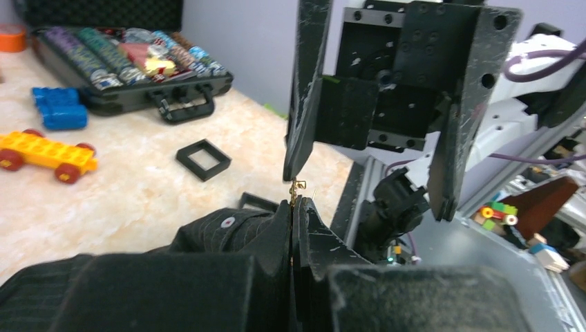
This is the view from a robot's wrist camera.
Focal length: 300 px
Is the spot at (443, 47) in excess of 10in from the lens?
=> No
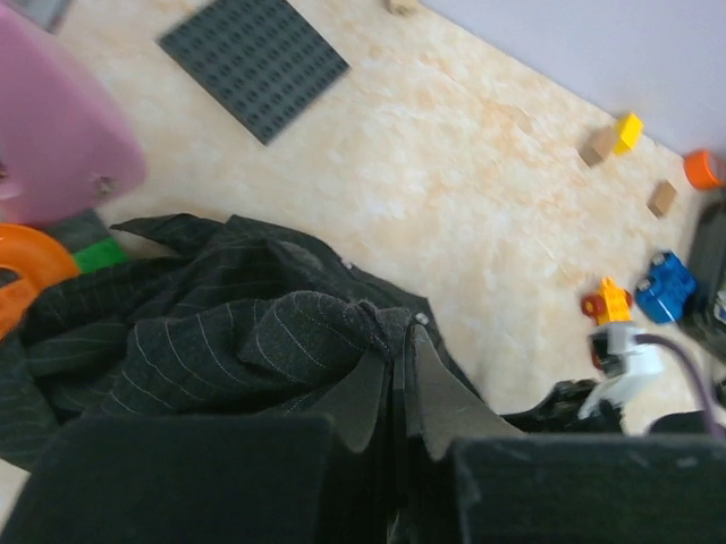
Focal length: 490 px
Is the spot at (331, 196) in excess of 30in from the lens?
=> No
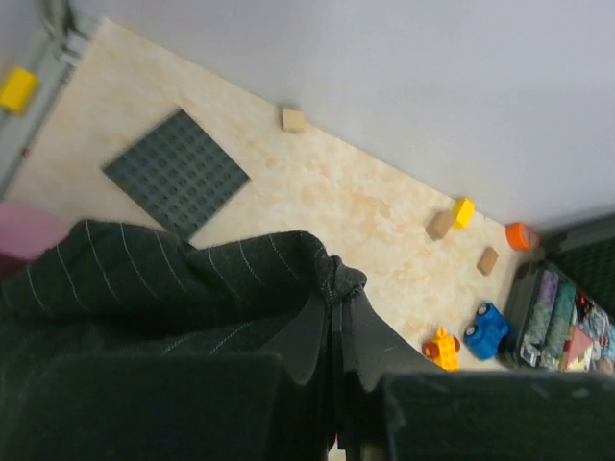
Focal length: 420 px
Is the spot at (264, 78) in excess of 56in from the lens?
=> No
